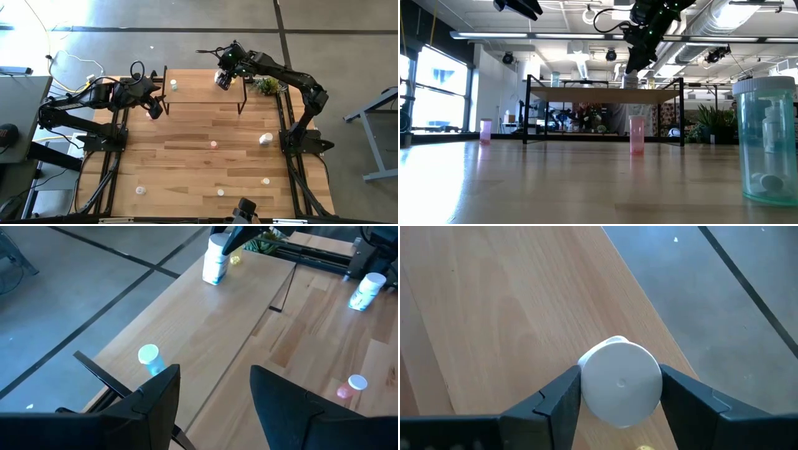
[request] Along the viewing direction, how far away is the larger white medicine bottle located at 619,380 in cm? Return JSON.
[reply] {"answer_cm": 9.5}
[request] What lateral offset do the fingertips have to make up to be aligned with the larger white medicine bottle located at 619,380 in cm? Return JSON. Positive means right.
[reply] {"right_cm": -0.3}
